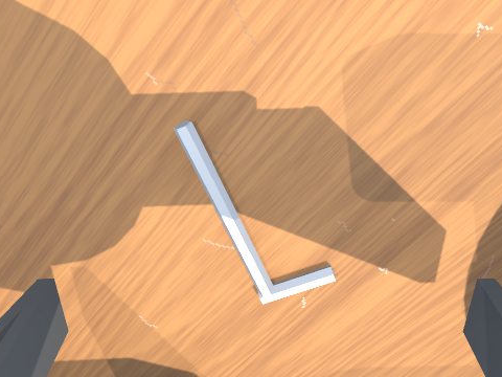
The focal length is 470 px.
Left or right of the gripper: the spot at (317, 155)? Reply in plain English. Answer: The answer is right.
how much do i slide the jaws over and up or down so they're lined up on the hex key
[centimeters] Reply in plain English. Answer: Move the gripper 0.6 cm to the left and 1.7 cm up.
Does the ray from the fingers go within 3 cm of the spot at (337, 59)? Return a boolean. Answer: false
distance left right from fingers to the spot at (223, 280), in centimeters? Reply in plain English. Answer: Roughly 1.1 cm to the left.
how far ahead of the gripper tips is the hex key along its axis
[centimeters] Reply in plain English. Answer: 0.8 cm forward.
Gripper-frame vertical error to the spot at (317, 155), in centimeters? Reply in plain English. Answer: A correction of 3.4 cm up.
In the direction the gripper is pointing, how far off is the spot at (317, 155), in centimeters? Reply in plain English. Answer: Roughly 1.3 cm ahead of the tips.
